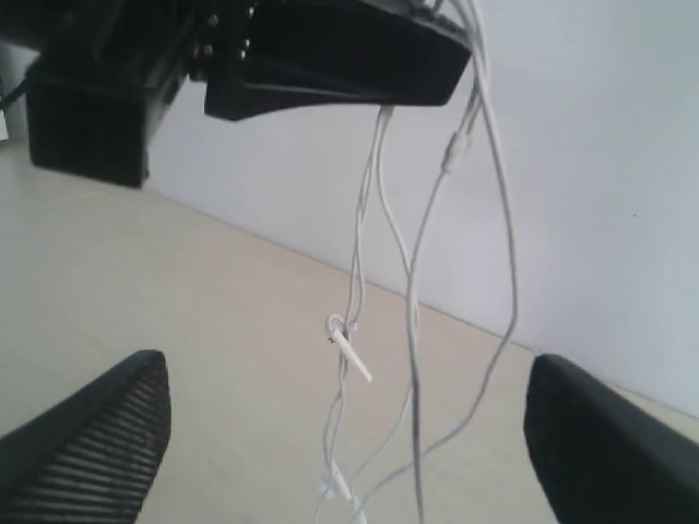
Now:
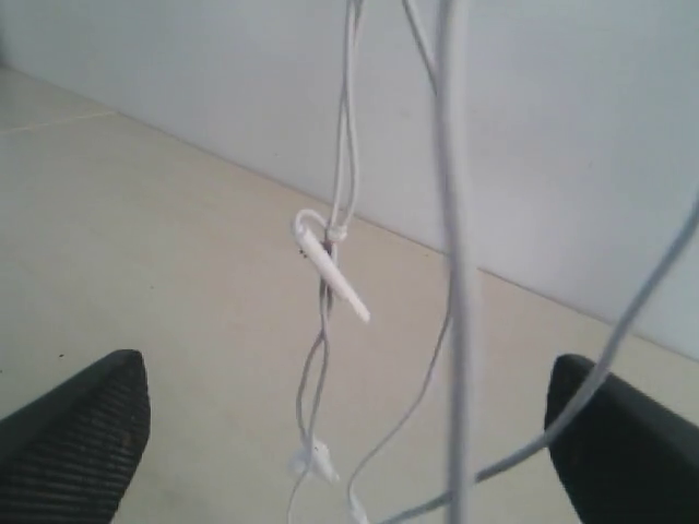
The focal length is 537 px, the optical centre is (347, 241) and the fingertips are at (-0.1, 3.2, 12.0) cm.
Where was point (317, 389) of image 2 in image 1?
[335, 431]
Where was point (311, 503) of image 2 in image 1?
[332, 515]
